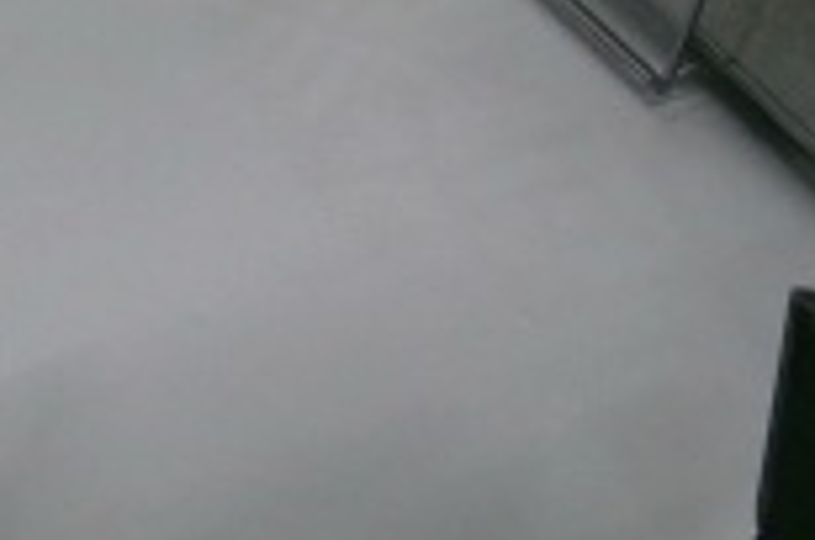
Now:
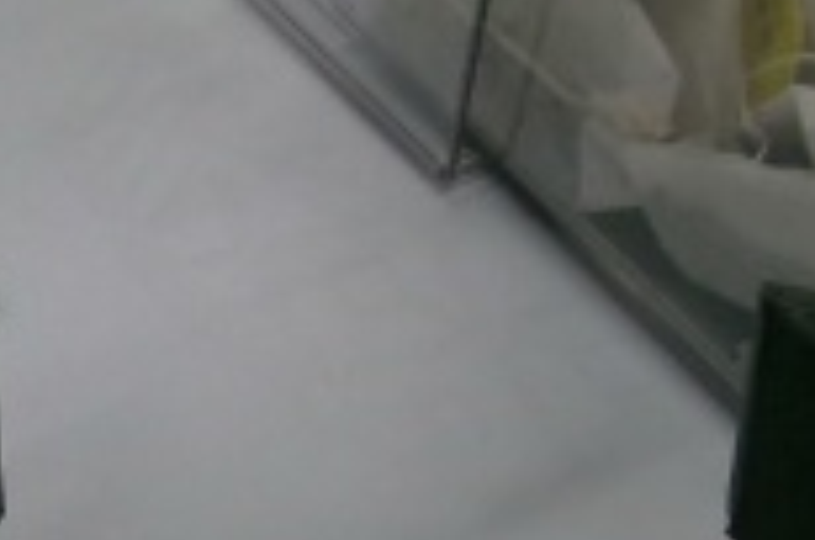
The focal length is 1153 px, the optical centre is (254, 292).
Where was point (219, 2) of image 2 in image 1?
out of view
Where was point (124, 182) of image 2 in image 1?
[286, 83]
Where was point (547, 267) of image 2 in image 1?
[778, 197]
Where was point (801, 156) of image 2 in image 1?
out of view
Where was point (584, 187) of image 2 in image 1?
out of view
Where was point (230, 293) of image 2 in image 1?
[412, 212]
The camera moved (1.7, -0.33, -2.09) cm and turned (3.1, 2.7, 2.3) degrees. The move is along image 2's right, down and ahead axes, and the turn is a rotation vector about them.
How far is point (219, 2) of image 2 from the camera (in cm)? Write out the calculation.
Same point in image 1: out of view, so can't triangulate
Depth: about 21.7 cm
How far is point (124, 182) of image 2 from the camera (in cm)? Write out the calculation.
Same point in image 1: (286, 83)
Lens distortion: small
Corrected for the turn = (286, 83) rotated by (-3.1, -2.7, -2.3) degrees = (225, 147)
Disparity in x = 225 - 124 = 101 px
Pixels from centre = 225 - 254 = -29 px
Depth = (focal length * move right - pixels from centre * move ahead) / disparity = (1153 * 1.7 - (-29) * (-2.09)) / 101 = (1960.1 - 60.61) / 101 = 1899.49 / 101 = 18.8 cm
